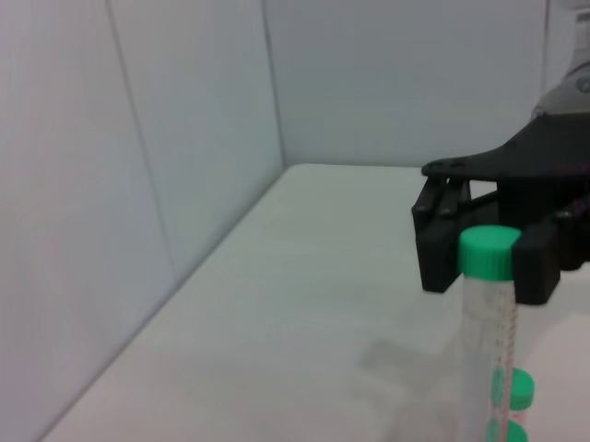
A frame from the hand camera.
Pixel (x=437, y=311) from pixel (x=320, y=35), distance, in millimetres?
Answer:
about 468 millimetres
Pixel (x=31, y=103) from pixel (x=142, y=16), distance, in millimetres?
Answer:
about 172 millimetres
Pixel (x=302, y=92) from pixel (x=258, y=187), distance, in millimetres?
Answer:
about 169 millimetres
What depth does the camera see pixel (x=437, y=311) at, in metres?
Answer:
about 0.541 metres
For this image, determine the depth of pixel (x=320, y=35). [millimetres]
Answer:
about 824 millimetres
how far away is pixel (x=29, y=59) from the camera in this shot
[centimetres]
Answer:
about 40.8 centimetres
